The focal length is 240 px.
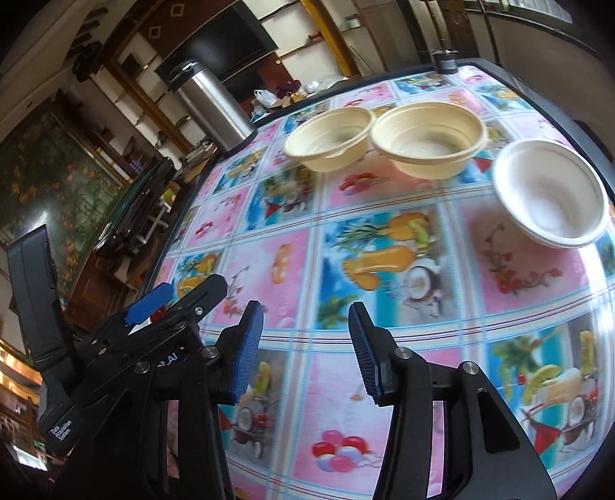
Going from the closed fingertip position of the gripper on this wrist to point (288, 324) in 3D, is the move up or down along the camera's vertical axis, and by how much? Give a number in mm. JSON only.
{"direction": "down", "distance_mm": 35}

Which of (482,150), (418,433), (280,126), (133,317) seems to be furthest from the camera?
(280,126)

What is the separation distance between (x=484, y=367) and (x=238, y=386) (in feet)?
0.55

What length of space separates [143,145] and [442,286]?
3717mm

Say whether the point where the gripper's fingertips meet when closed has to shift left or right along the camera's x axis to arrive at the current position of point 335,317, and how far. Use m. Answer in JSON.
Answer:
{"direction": "right", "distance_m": 0.027}

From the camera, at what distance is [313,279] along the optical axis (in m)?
0.24

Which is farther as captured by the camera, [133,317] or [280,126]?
[280,126]

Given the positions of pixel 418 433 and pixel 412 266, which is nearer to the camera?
pixel 418 433

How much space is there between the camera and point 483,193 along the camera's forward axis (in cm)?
19.2

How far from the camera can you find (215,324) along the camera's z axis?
0.28 meters

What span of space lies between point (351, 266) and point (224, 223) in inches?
10.17

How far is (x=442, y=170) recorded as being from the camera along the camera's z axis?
0.20 metres

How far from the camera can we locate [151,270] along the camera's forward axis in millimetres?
454

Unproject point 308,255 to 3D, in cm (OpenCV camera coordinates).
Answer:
(0.4, 0.5, 26.3)

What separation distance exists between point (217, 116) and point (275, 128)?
15.9 cm

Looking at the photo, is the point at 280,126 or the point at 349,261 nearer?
the point at 349,261

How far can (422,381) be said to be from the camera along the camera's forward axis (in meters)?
0.06

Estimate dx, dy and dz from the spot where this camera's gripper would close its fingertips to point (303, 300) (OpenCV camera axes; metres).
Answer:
(-0.003, 0.013, 0.104)

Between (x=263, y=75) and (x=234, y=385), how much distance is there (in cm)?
257.6

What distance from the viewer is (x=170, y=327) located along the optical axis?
10.5 centimetres

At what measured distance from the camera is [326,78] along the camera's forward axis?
1.80 metres

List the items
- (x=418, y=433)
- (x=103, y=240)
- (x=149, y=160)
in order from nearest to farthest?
(x=418, y=433)
(x=103, y=240)
(x=149, y=160)

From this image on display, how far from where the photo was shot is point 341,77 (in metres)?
1.65

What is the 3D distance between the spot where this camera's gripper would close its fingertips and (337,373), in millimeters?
84

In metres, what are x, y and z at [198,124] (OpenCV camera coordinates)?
(-0.292, -0.349, 0.535)

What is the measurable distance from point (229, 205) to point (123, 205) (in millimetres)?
1995

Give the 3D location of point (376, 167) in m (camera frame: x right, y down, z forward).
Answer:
(0.093, -0.109, 0.288)
